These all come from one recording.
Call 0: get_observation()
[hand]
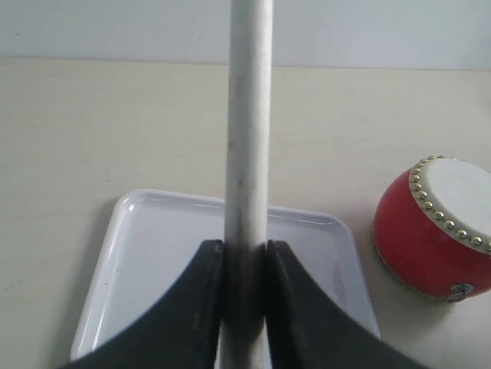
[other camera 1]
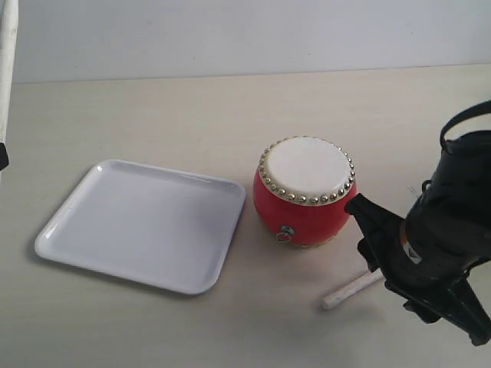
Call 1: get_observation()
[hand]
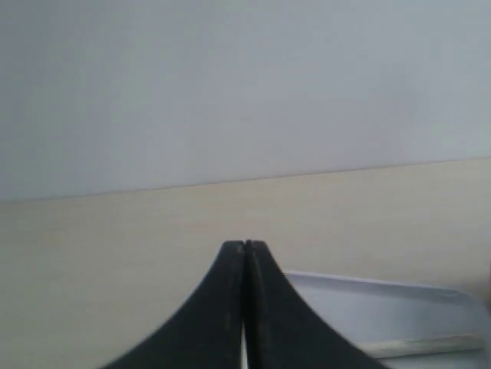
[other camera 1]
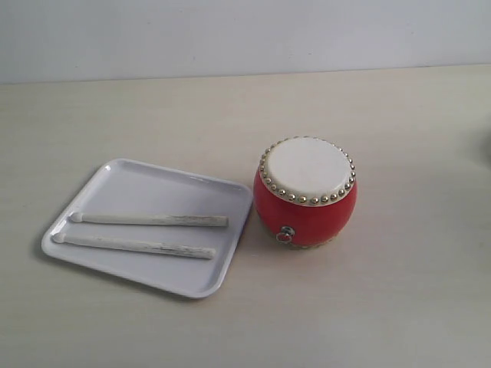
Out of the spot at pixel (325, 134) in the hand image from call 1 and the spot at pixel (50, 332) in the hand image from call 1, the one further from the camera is the spot at pixel (325, 134) in the hand image from call 1.
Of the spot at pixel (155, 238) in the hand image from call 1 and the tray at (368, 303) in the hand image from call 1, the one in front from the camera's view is the tray at (368, 303) in the hand image from call 1.
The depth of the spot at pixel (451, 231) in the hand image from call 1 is 56 centimeters.
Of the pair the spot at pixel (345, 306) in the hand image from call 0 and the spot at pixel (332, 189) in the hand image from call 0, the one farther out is the spot at pixel (332, 189) in the hand image from call 0.
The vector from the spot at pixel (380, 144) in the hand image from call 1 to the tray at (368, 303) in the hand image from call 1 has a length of 38 centimeters.
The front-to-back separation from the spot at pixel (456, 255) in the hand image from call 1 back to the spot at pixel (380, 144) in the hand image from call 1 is 22 centimeters.
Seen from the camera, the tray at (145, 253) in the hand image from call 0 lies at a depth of 36 centimeters.
